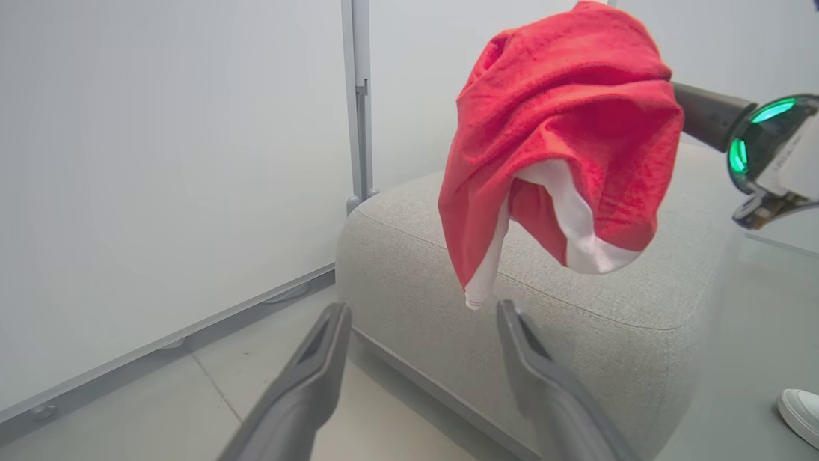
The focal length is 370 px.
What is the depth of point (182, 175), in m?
0.617
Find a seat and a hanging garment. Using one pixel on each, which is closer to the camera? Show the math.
Seat: pixel (624, 292), depth: about 39.5 cm
Hanging garment: pixel (565, 113), depth: about 16.1 cm
Comparison: 16.1 < 39.5
Closer: hanging garment
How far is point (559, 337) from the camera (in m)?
0.398
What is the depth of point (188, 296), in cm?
70.5
